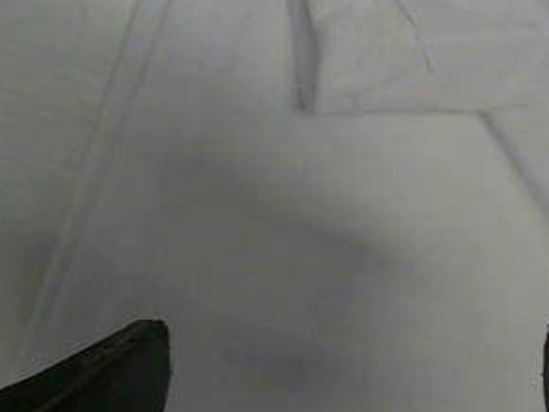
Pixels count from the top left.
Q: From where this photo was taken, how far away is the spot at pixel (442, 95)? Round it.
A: 20 cm.
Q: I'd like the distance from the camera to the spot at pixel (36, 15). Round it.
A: 19 cm.
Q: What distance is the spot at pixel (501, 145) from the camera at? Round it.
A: 21 cm.
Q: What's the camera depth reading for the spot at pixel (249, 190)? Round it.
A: 21 cm.
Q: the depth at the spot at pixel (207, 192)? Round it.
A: 21 cm.
